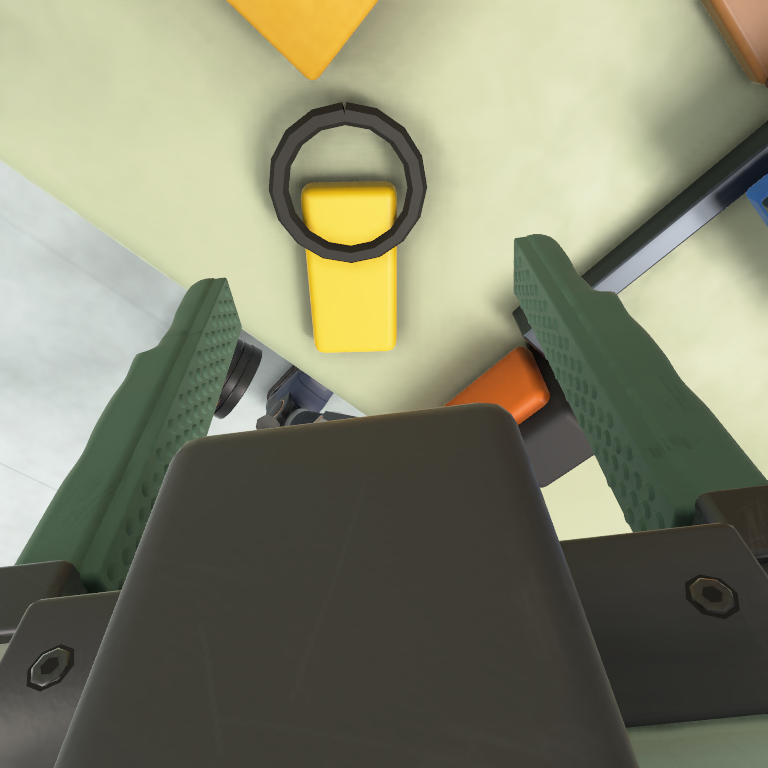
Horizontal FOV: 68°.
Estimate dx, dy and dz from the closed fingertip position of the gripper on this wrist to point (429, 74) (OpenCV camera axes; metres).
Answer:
(0.025, -0.121, 0.111)

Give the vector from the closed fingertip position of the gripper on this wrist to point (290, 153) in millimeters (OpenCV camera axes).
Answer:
(-41, -81, 109)

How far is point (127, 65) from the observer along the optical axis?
270 mm

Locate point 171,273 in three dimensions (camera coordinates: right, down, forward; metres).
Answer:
(-0.124, -0.064, 0.334)

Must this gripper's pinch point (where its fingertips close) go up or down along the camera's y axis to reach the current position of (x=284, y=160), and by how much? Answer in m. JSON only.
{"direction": "up", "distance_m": 0.079}

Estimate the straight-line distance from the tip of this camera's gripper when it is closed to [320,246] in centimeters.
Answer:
14.6

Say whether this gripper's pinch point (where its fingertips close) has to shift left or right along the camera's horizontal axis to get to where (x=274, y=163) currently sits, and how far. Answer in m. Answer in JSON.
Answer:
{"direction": "left", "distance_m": 0.050}

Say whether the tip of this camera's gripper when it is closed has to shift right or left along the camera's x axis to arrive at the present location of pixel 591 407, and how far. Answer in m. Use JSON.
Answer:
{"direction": "right", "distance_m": 0.042}

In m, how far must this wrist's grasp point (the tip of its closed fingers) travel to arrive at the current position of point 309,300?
0.185

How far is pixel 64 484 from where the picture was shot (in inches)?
3.86

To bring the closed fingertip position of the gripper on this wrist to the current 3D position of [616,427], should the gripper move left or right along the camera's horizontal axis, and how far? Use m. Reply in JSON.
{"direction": "right", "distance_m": 0.043}

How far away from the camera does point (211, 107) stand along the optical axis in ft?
0.925

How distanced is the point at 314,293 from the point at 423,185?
0.277 ft

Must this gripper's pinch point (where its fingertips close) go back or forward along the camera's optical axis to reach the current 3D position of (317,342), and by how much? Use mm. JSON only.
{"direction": "forward", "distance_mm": 177}

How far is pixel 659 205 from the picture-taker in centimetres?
31.9

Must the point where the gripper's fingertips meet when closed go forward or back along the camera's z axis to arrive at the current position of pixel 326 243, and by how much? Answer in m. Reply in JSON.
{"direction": "forward", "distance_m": 0.138}

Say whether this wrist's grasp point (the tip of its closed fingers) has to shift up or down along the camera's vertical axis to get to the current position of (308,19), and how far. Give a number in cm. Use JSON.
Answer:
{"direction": "up", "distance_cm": 11.4}

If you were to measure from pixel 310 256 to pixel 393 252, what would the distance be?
1.78 inches

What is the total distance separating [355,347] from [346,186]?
9.4cm

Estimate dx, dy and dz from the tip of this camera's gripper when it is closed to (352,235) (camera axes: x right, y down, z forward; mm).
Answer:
(-13, -50, 138)
